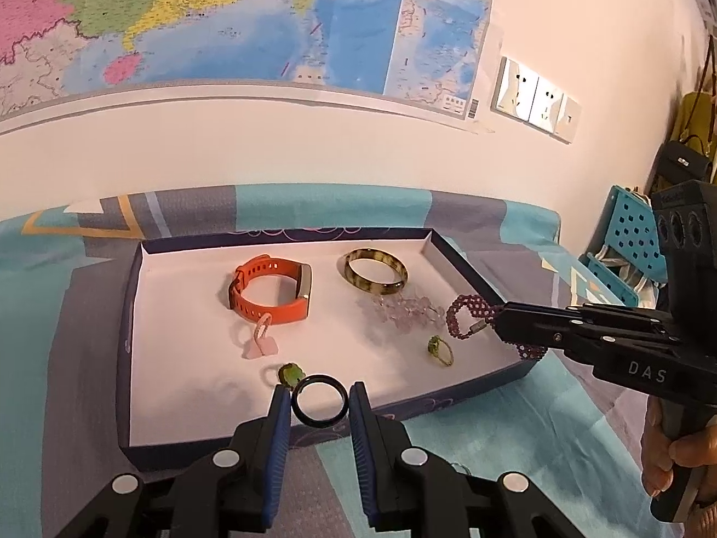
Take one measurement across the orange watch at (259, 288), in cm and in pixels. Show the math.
Physical span ≈ 6.0 cm
Endpoints: (229, 285), (309, 294)
Span in the image = √((309 - 229)² + (294 - 285)²) = 81 px
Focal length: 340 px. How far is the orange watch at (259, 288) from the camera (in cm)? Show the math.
Distance = focal length × physical span / span in the image = 340 × 6.0 / 81 = 25.2 cm
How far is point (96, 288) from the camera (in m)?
0.241
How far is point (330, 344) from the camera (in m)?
0.241
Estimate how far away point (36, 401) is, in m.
0.159
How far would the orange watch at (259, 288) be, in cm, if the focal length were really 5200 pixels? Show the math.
Distance = focal length × physical span / span in the image = 5200 × 6.0 / 81 = 385.2 cm
